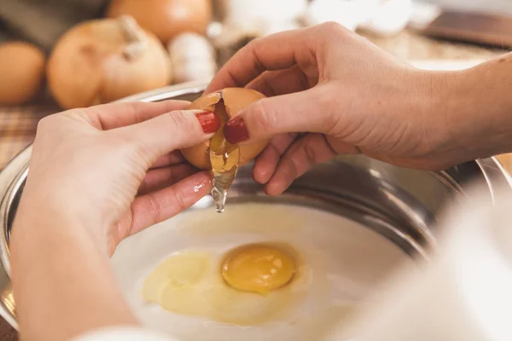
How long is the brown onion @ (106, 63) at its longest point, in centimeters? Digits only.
8.5

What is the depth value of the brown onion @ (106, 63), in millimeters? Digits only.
524

